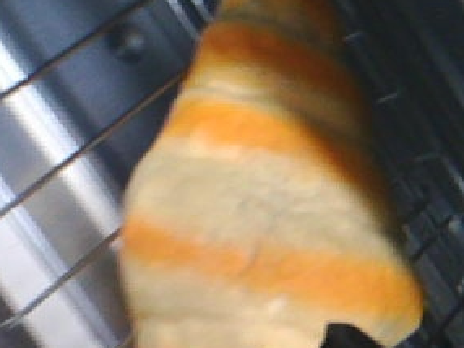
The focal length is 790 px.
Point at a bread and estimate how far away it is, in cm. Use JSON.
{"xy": [262, 241], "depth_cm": 18.5}
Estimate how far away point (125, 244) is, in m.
0.196
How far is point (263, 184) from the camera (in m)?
0.189
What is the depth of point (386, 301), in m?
0.187
